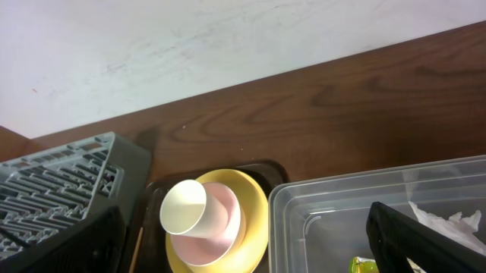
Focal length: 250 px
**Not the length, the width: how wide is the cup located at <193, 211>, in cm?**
That'd be about 9.3 cm.

